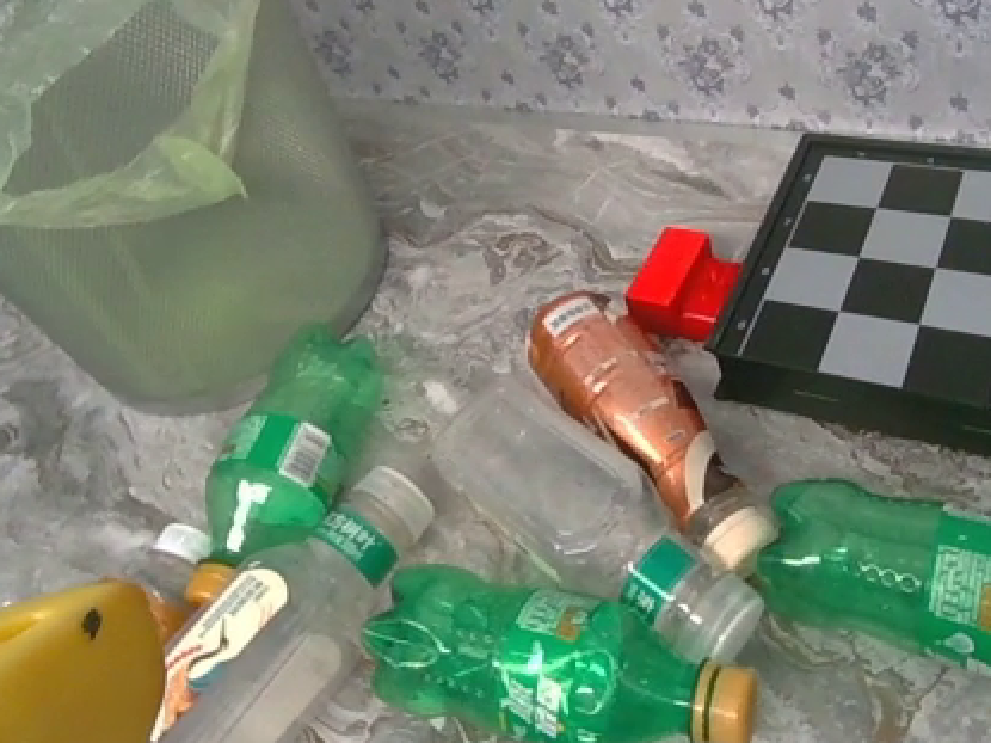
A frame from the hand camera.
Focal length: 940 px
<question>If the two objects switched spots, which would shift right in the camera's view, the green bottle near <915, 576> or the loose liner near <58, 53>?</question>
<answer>the loose liner</answer>
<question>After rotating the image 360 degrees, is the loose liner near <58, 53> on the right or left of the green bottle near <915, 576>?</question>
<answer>left</answer>
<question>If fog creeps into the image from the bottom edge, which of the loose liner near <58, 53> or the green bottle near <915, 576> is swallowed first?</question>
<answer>the green bottle</answer>
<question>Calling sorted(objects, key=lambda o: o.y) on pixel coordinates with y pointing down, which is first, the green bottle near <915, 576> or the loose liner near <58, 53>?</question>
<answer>the loose liner</answer>
